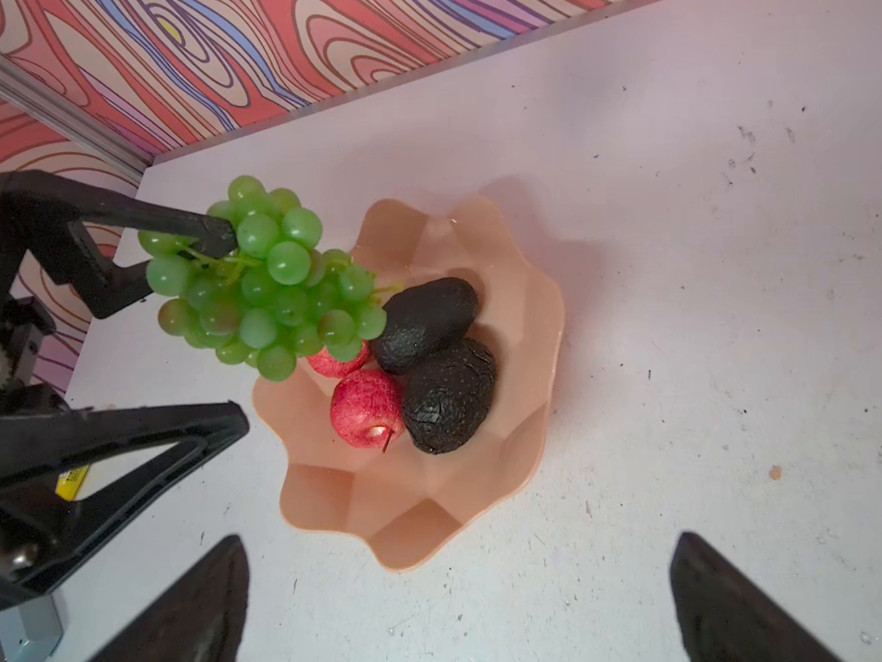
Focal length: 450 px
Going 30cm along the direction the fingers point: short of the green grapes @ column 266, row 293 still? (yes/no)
No.

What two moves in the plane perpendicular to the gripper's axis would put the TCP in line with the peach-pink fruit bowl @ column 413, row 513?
It's 2.4cm left and 17.2cm down in the gripper's frame.

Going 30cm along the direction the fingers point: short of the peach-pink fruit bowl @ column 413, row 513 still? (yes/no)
No.

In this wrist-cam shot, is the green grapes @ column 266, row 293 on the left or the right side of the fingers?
Left for the green grapes @ column 266, row 293.

